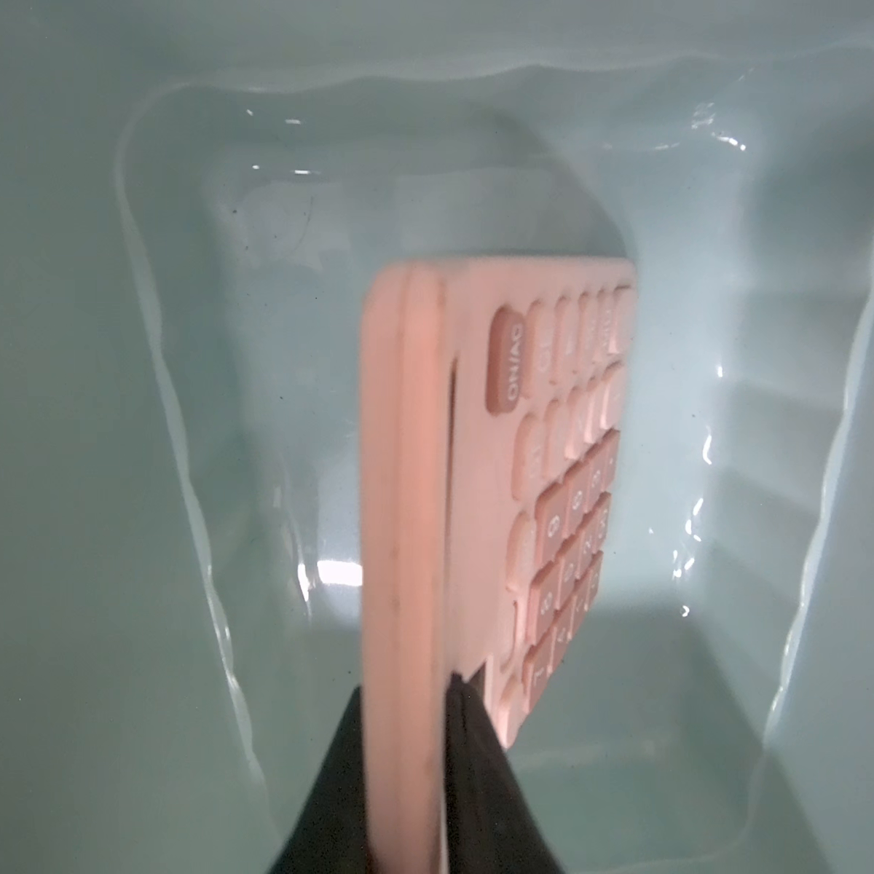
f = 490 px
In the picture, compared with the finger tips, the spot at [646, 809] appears lower.
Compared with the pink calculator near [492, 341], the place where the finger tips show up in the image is lower.
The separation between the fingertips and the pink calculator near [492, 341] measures 6.8 cm.
